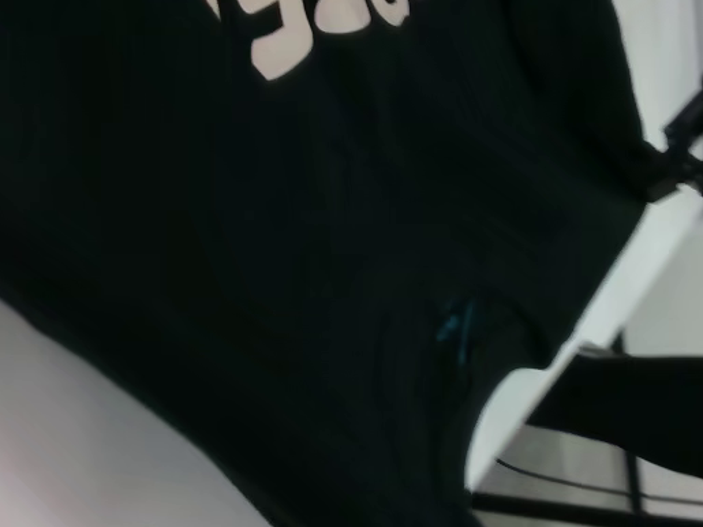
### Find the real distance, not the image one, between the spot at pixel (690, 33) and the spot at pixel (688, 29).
0.006 m

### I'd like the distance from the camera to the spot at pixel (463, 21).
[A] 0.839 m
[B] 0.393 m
[B] 0.393 m

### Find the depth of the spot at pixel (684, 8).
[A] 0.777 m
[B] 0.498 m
[A] 0.777 m

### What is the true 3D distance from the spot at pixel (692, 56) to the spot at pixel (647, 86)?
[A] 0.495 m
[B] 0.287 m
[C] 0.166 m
[C] 0.166 m

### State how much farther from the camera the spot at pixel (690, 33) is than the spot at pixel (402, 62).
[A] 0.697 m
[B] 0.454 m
[B] 0.454 m

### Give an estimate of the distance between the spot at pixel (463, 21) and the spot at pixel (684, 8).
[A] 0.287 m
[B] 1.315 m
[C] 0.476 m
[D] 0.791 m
[C] 0.476 m

